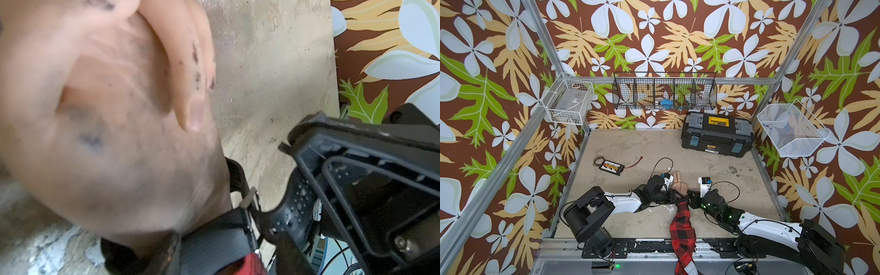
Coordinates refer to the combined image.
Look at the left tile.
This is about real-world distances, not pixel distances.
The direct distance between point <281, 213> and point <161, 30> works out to 9.3 centimeters.
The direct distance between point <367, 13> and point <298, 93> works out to 31.0 centimeters.
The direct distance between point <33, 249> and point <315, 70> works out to 39.9 centimeters.
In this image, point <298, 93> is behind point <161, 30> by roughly 25.9 centimeters.
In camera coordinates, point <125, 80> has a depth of 8.7 centimeters.
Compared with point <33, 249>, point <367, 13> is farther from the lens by 38.0 centimeters.
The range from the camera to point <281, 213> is 12.4 centimeters.
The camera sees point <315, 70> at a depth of 40.0 centimeters.
